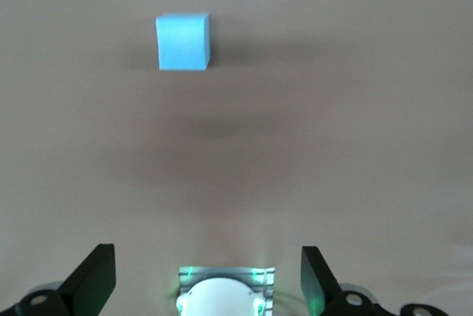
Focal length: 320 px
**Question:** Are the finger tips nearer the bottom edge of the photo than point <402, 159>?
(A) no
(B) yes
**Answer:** B

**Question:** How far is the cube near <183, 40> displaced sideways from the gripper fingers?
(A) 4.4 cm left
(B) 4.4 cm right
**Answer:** A

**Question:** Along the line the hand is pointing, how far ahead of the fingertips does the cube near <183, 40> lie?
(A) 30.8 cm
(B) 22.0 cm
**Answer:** B

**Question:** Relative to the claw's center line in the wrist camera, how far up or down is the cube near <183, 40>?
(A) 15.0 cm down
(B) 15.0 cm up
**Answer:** B

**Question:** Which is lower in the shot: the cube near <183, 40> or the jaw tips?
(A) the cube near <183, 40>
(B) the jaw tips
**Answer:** B

